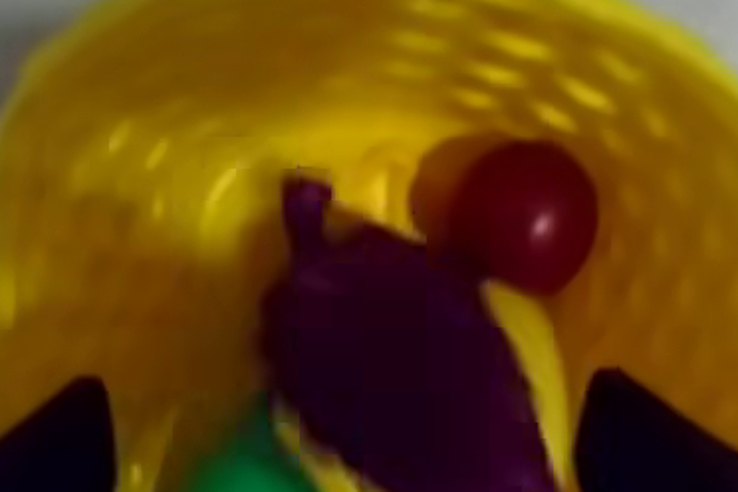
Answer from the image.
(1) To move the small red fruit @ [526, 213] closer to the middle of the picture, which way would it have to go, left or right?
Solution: Left.
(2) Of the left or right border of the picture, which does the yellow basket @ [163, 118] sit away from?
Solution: Right.
